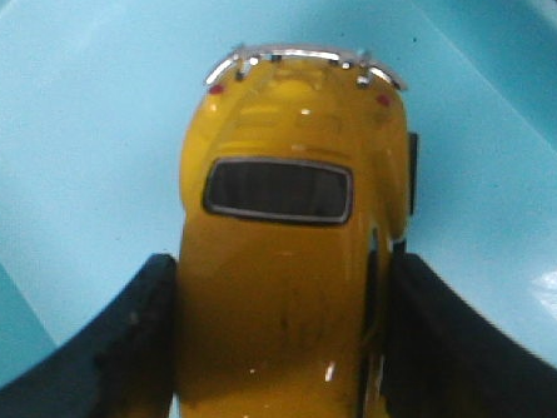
How far is the spot at <13, 135> from where the picture was taken? I need it in cm. A rough figure will do. Reply in plain English.
The depth of the spot at <13, 135> is 29 cm.
Could you tell me how far apart the spot at <423, 412> and the spot at <475, 290> really are? I need it in cm. A rough figure will do. Reply in plain English.
Measured in 3D, the distance from the spot at <423, 412> to the spot at <475, 290> is 16 cm.
Find which of the spot at <423, 412> and the spot at <9, 354> lies farther from the camera. Reply in plain English.
Between the spot at <423, 412> and the spot at <9, 354>, the one lying at greater depth is the spot at <9, 354>.
Tell me which of the spot at <0, 120> and the spot at <475, 290> sits nearer to the lens. Reply in plain English.
In the depth comparison of the spot at <0, 120> and the spot at <475, 290>, the closer one is the spot at <475, 290>.
The spot at <383, 317> is how far from the camera? I need it in cm. A rough figure will do. Reply in plain English.
Along the camera's viewing axis, the spot at <383, 317> is 11 cm out.
What's the range from the camera to the spot at <133, 348>? I need it in cm. A rough figure will do. Reply in plain English.
From the look of it, the spot at <133, 348> is 8 cm from the camera.
